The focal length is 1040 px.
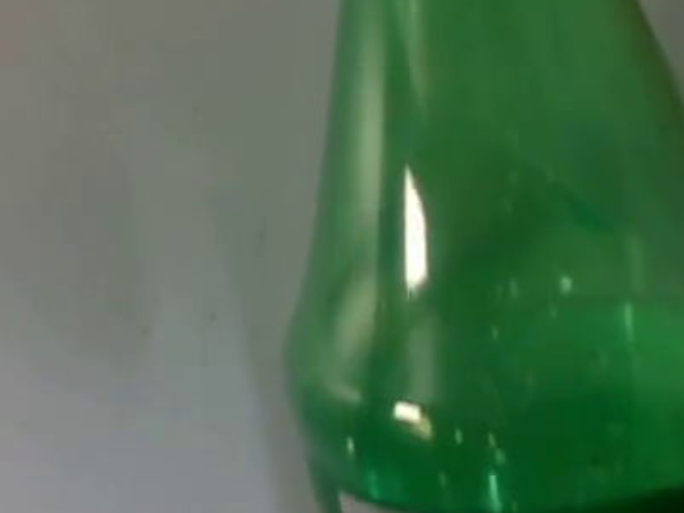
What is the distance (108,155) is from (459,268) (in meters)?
0.056

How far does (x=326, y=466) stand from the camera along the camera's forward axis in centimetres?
16.9

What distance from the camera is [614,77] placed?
6.40 inches

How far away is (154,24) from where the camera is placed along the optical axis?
0.153 metres

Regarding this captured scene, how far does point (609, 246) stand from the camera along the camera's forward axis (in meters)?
0.166

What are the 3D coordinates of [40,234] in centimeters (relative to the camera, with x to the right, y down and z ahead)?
(-4.6, -0.3, 15.7)

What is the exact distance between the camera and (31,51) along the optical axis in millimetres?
151

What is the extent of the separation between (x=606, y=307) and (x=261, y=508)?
0.064m

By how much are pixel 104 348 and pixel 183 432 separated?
1.9 cm

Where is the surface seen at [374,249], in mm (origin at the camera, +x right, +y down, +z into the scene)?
(5, -1, 164)

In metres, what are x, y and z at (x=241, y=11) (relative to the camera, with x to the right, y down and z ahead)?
(-0.015, -0.036, 0.154)

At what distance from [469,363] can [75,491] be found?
0.066 meters

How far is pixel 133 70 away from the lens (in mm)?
154

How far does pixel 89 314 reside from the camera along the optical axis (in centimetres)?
16.0

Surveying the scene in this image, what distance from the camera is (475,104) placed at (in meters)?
0.160

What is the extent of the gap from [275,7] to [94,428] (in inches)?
2.80

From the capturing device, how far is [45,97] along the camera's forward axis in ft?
0.501

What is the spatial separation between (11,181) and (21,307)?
20 mm
